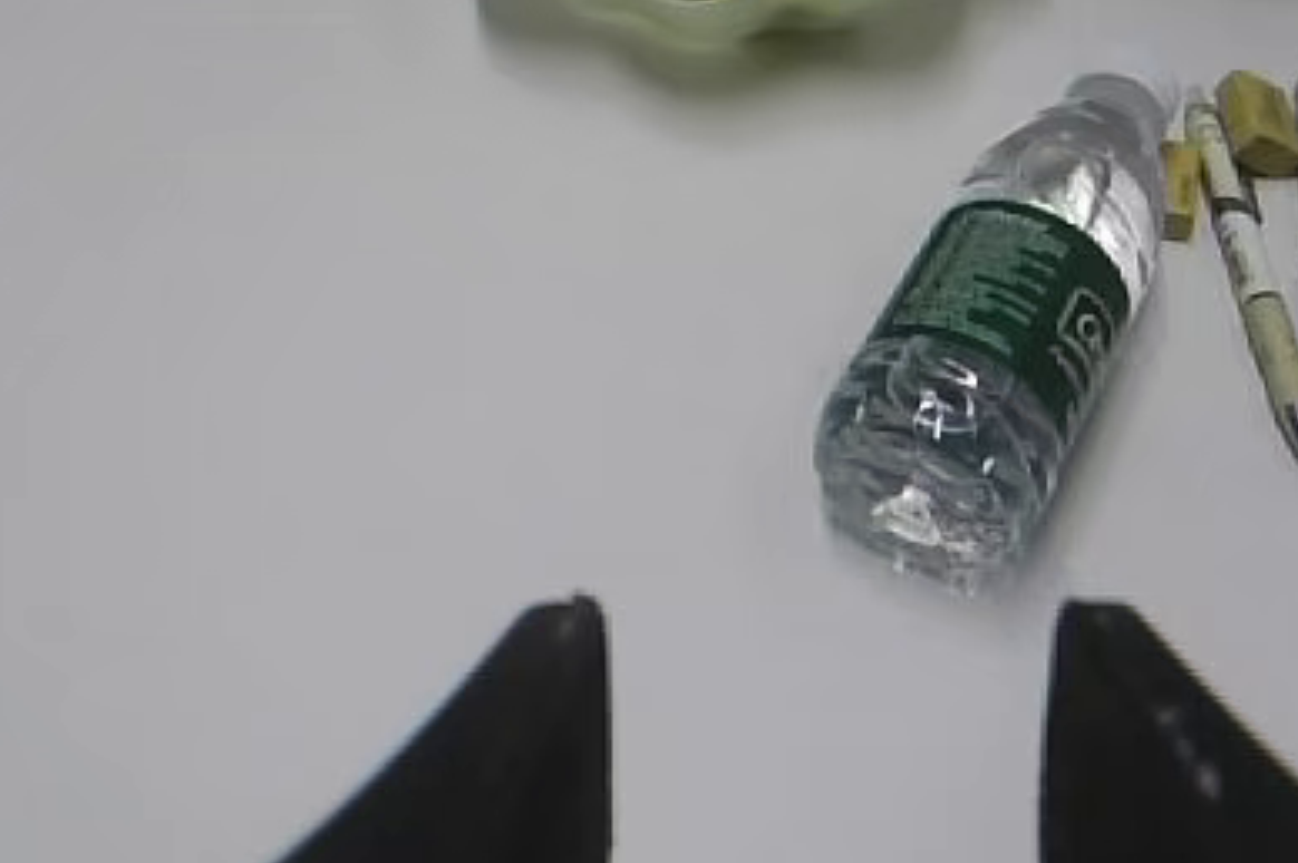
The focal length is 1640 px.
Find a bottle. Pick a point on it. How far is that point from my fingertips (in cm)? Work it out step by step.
Where the fingertips would meet: pixel (824, 762), depth ≈ 12.0 cm
Bottle: pixel (955, 419), depth ≈ 37.9 cm
Forward = object depth − fingertip depth = 37.9 − 12.0 = 25.9 cm
Right of the fingertips ≈ 3.6 cm
Down from the fingertips ≈ -0.2 cm
Total distance = √(forward² + right² + down²) = √(25.9² + 3.6² + (-0.2)²) = 26.1 cm
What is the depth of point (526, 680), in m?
0.102
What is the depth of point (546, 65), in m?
0.537
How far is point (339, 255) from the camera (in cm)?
47.5
